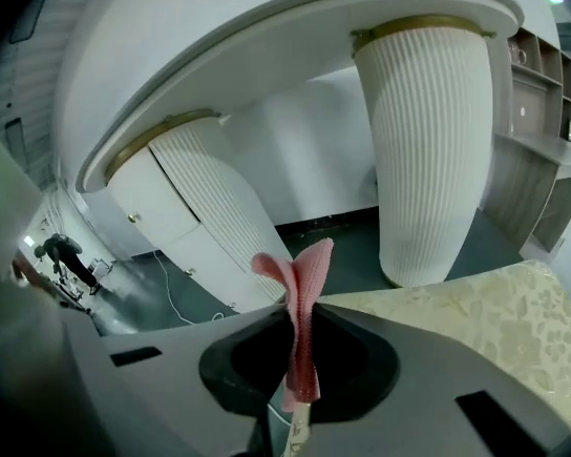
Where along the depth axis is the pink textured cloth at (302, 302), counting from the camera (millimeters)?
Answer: 89 millimeters or so.
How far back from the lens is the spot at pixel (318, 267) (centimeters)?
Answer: Around 10.0 centimeters.
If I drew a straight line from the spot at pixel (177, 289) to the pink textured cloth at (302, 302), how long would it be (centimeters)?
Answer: Estimated: 129.7 centimeters.
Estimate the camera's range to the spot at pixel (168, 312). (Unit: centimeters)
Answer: 89.3 centimeters from the camera.
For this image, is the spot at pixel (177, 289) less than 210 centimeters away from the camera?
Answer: Yes
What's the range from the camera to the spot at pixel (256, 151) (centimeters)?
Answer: The depth is 71.6 centimeters.
